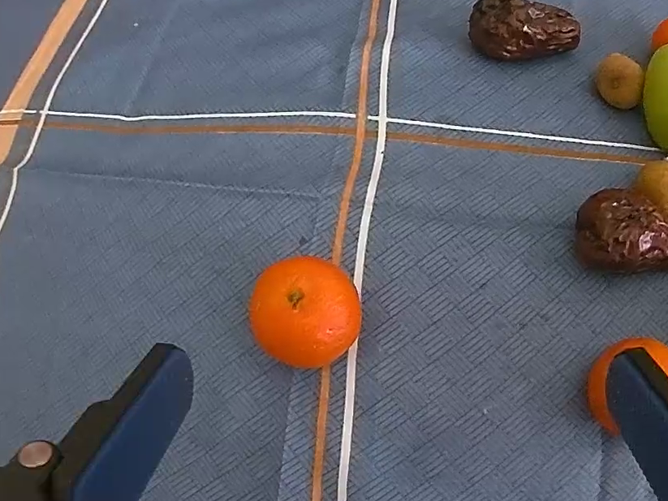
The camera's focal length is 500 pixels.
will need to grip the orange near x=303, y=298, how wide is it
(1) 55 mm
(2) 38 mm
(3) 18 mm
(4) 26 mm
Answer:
2
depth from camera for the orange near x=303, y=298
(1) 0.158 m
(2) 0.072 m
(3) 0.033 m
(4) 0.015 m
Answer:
1
